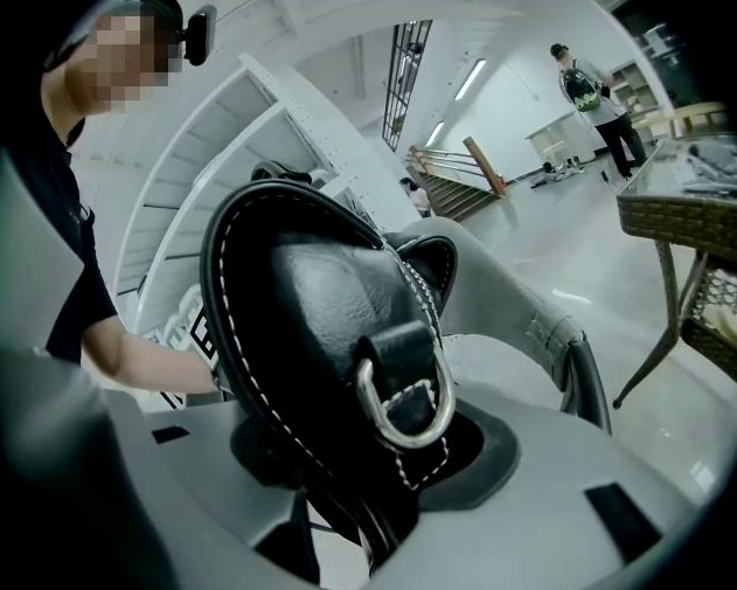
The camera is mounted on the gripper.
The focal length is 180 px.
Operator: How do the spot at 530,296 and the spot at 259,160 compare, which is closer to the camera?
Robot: spot at 530,296
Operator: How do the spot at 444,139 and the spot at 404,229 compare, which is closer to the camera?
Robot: spot at 404,229
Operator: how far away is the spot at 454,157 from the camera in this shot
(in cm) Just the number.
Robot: 314
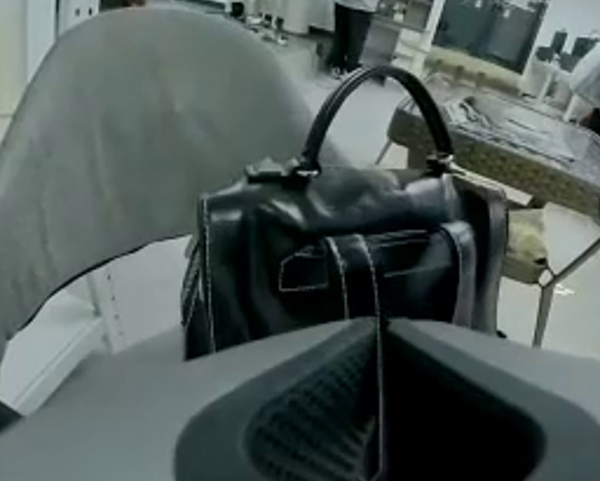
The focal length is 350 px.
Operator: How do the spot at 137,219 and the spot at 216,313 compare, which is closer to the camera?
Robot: spot at 216,313
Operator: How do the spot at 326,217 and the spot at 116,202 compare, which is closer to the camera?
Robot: spot at 326,217
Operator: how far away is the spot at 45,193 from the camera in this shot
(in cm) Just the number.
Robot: 32
